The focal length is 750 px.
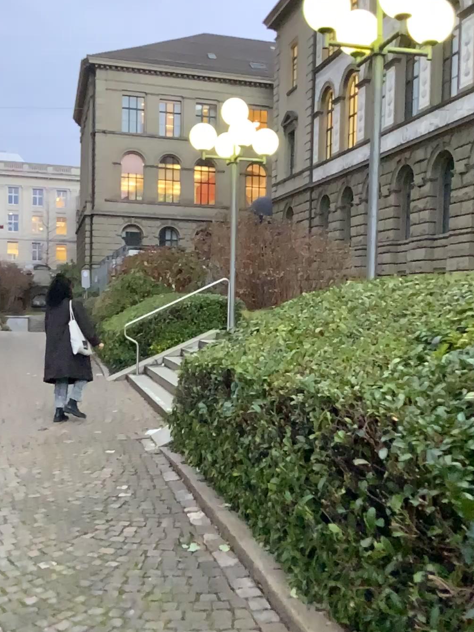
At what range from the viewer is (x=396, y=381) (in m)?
3.29

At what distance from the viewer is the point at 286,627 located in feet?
10.6

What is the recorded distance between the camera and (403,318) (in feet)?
13.9

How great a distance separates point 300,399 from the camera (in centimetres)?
388

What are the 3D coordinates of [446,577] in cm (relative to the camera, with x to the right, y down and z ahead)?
(69, 86, 244)

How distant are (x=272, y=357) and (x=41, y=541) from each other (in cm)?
177

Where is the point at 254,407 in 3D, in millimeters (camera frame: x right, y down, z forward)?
(106, 542, 4451)

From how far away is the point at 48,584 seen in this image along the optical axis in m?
3.80

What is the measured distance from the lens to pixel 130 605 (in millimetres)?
3531

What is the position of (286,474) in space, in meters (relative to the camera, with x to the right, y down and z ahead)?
(0.25, 0.78, 3.70)

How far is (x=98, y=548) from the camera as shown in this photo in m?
4.30

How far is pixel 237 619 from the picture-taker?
3342 millimetres

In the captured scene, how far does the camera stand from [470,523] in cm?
238
